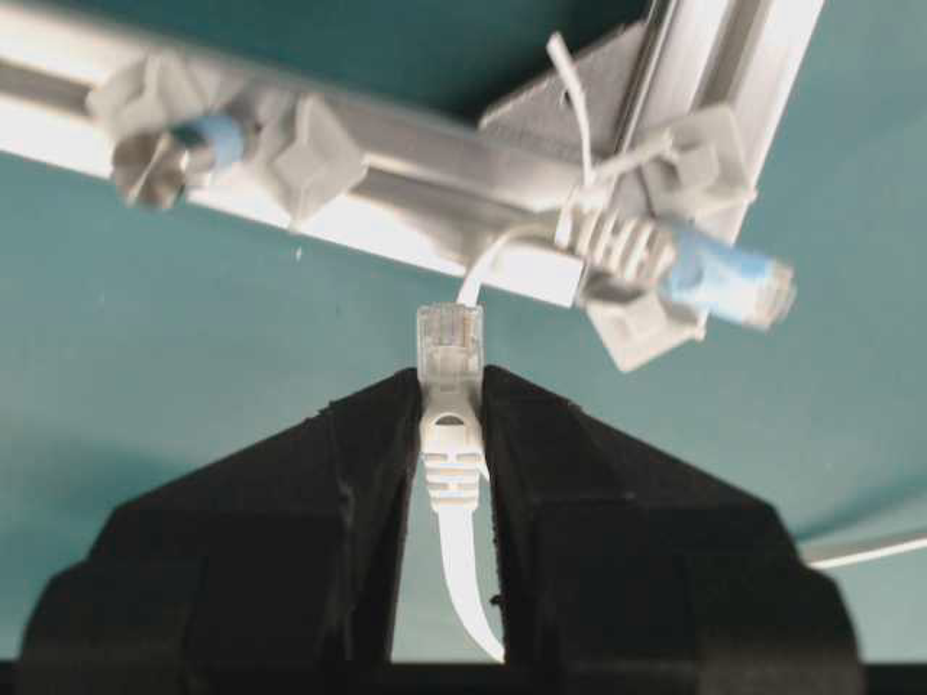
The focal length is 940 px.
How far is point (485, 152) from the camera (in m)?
0.195
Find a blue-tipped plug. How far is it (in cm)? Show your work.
Position in the image: (723, 277)
Opposite edges: (673, 260), (788, 308)
Apparent size = sqrt((788 - 673)^2 + (308 - 260)^2) = 125 px
True size: about 2.3 cm
Distance = focal length * true size / apparent size = 940 * 2.3 / 125 = 17.3 cm
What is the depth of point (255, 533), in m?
0.080
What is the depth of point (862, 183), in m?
0.225
